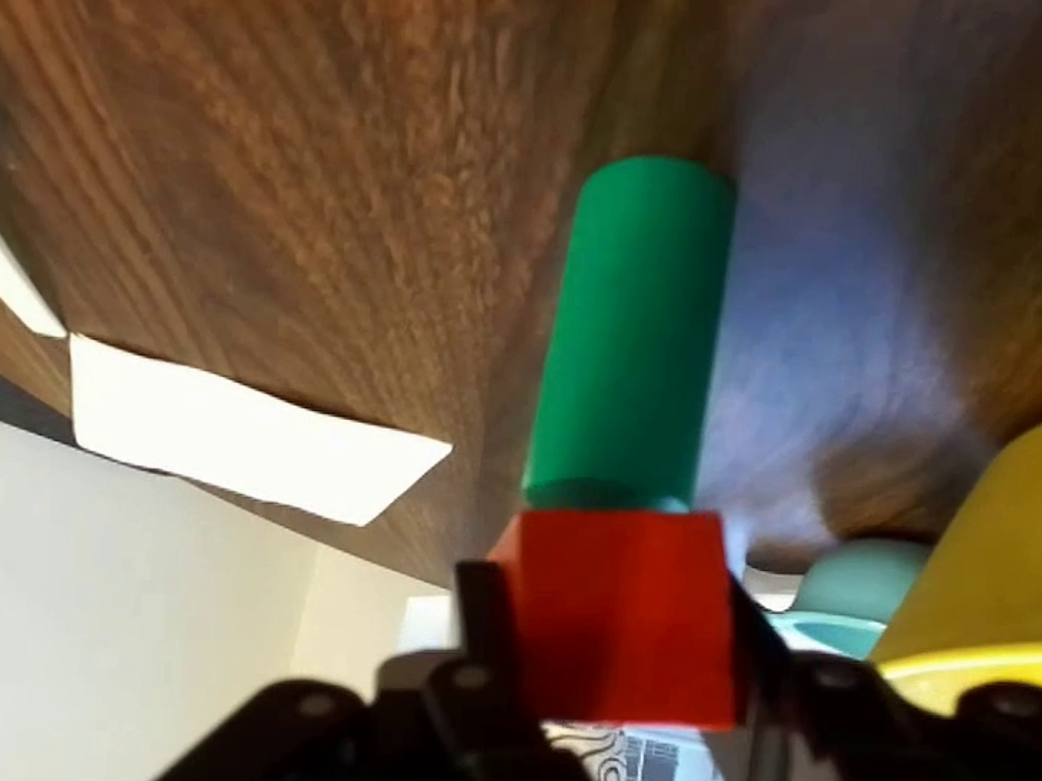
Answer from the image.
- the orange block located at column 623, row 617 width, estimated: 3.0 centimetres
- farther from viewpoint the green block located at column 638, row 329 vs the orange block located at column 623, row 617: the green block
